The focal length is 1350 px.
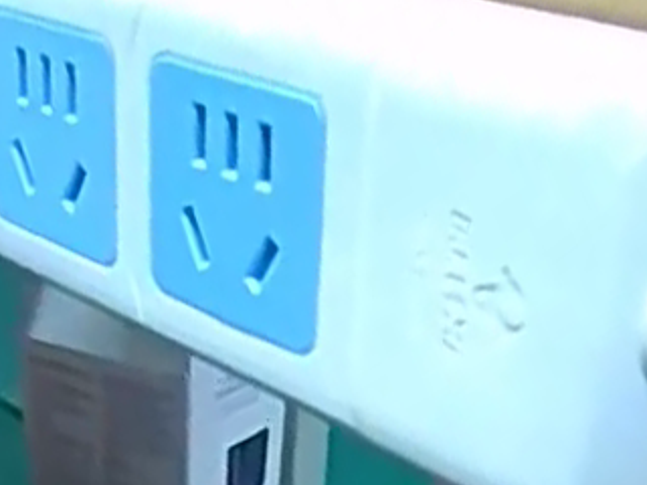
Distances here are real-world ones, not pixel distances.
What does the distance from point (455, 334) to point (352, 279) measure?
18mm

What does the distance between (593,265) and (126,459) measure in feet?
2.778

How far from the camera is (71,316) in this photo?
3.044ft

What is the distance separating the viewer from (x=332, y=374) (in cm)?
17.3

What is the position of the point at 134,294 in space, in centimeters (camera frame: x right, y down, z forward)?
(-2.8, 0.8, 19.9)

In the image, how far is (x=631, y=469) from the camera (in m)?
0.152

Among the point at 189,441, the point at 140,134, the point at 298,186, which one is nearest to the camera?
the point at 298,186

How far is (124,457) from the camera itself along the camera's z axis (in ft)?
3.145

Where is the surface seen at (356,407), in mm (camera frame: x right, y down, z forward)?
(4, 21, 170)

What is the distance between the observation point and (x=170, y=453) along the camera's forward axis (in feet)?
3.058

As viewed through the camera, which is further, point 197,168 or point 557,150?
point 197,168

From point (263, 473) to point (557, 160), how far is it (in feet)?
2.921

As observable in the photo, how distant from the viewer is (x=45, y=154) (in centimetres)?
20.9

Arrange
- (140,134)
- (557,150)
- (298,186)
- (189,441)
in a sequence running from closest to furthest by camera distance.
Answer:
(557,150) < (298,186) < (140,134) < (189,441)

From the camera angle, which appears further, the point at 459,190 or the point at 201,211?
the point at 201,211

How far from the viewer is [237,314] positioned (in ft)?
0.603

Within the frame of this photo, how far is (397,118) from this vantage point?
155 millimetres

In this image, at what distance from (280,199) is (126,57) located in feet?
0.109

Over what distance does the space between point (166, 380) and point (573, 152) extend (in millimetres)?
791

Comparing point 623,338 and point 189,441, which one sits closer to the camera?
point 623,338

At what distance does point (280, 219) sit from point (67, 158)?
4.6 cm

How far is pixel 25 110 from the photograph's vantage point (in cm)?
21.1

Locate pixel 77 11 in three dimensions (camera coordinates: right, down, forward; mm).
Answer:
(-35, -33, 196)
